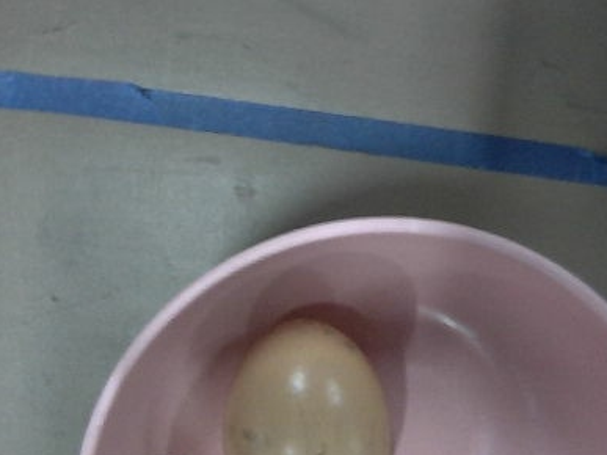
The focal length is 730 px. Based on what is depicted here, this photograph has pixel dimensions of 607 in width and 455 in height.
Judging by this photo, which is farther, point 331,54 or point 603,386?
point 331,54

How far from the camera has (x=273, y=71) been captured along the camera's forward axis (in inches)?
7.89

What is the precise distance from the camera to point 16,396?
0.218m

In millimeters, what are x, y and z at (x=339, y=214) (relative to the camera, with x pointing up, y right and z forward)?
(4, 10, 205)

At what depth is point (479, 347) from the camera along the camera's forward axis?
0.196 m

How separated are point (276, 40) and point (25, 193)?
83 mm

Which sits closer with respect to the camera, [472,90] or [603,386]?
[603,386]

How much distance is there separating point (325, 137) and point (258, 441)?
0.270 ft

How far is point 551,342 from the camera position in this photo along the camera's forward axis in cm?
17.5

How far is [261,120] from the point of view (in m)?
0.202

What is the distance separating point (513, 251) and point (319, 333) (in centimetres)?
5.7

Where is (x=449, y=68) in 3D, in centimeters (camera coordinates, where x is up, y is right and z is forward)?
(4.4, 4.0, 19.7)

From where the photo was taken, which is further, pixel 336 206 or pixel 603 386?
pixel 336 206

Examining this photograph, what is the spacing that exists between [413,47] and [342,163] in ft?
0.123

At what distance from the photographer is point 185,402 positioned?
192 mm

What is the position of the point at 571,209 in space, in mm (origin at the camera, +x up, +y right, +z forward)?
(5, 76, 200)

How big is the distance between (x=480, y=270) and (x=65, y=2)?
0.133 meters

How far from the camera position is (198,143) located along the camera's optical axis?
204 millimetres

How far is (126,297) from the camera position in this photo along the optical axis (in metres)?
0.212

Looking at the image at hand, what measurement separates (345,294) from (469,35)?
0.078 metres

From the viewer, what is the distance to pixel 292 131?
0.202 m
